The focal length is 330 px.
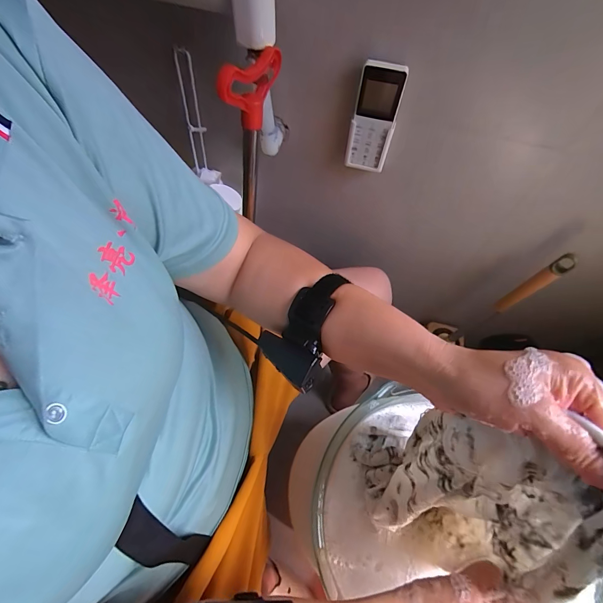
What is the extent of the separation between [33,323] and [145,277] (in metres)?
0.096

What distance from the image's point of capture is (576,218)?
52.0cm

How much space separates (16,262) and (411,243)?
658 mm

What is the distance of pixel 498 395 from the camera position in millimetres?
213

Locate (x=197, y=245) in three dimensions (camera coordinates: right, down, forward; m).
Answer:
(-0.091, -0.049, 0.291)

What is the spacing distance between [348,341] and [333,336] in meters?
0.015

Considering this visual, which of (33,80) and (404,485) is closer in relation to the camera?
(33,80)

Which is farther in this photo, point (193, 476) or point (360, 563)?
point (360, 563)

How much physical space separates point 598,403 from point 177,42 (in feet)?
1.894

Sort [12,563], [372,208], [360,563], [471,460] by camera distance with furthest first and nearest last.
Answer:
[372,208] > [360,563] > [471,460] > [12,563]

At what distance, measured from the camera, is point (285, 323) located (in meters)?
0.326

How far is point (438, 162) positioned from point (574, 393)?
16.03 inches

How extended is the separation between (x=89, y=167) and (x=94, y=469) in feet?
0.602

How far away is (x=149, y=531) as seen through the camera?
0.265m

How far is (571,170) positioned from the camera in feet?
1.533

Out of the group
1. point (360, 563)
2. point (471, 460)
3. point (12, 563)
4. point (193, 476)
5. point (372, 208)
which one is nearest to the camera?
point (12, 563)

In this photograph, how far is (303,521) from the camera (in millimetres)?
527

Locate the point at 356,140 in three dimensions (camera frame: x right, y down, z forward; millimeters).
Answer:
(79, -233, 479)

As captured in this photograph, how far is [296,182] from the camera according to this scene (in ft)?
2.124

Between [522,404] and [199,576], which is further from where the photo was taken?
[199,576]

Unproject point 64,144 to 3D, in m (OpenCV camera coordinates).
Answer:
(-0.133, -0.088, 0.186)

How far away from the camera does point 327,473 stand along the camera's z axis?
18.47 inches

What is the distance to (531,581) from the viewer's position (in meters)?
0.250
